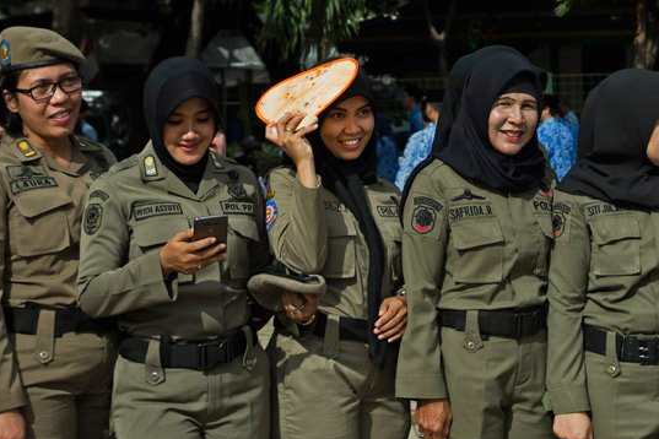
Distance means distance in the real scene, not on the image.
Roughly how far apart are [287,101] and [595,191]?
110cm

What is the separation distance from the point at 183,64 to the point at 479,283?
122cm

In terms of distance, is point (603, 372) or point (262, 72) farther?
point (262, 72)

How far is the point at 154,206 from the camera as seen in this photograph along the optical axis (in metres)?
4.08

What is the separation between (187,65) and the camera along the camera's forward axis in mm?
4124

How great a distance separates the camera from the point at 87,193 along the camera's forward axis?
166 inches

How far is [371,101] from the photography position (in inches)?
176

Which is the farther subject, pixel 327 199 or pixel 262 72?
pixel 262 72

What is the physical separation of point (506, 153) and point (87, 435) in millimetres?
1734

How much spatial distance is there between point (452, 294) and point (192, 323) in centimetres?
90

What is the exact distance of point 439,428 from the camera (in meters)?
4.25

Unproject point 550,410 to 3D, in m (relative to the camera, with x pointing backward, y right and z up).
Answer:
(-4.30, 0.76, -0.65)

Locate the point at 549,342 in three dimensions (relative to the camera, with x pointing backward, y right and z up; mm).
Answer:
(-4260, 744, -417)

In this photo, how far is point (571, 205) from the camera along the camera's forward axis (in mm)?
4313

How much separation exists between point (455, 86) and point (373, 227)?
1.92 ft

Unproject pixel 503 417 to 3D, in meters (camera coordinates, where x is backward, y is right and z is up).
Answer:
(-4.30, 0.60, -0.68)

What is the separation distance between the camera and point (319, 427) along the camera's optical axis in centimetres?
422

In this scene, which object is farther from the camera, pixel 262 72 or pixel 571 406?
pixel 262 72

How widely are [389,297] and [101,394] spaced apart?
105 cm

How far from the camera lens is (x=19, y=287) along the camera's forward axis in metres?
4.22

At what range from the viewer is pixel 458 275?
4.29m
